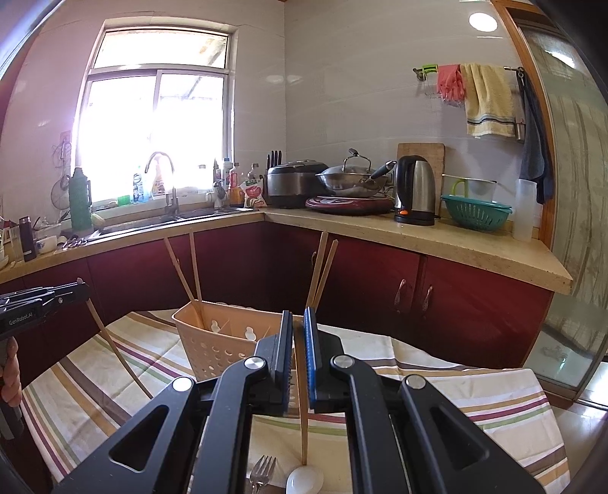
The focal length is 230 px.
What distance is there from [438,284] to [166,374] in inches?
25.00

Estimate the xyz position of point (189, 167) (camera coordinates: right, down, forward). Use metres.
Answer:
(-0.710, -0.612, 1.337)

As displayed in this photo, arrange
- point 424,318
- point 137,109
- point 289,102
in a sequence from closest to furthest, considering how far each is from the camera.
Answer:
point 424,318, point 137,109, point 289,102

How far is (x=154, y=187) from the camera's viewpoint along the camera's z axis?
118.3 cm

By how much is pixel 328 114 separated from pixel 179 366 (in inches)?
60.58

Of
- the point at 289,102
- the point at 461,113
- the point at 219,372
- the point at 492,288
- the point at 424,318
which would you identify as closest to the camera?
the point at 219,372

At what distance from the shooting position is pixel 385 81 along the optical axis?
3.032 feet

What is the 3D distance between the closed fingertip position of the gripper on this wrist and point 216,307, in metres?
0.223

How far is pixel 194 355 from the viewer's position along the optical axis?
0.932 feet

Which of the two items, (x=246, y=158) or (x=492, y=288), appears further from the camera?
(x=246, y=158)

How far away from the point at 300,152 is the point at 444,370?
1.612 m

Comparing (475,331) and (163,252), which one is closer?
(475,331)

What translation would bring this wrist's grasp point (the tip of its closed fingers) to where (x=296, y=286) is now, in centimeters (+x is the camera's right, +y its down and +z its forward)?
(-0.1, 7.1, 83.6)

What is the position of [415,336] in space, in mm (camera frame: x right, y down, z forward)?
(337, 217, 577)

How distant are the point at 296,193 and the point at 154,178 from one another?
34.84 inches

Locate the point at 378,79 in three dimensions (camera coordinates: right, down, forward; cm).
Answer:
(45.6, -101.2, 95.2)

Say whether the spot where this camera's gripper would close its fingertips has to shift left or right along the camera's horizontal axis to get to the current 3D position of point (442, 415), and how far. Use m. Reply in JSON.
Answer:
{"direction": "right", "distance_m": 0.044}

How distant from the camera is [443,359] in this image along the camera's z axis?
20.38 inches

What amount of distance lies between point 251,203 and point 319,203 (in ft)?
1.501

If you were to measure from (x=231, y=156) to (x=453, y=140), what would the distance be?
4.501 ft

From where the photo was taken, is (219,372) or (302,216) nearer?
(219,372)

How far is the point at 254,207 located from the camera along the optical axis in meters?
1.227

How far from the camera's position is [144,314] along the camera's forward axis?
0.538 m

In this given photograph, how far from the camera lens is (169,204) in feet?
3.728

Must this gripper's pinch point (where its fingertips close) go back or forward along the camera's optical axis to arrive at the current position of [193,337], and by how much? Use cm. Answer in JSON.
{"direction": "forward", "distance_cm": 13.8}

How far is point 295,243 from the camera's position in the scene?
91.4cm

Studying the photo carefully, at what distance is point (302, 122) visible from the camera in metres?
1.487
